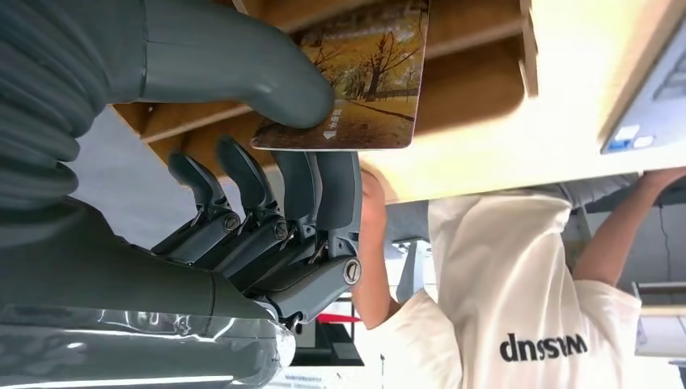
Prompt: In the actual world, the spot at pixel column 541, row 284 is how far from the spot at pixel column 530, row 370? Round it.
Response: 13 centimetres

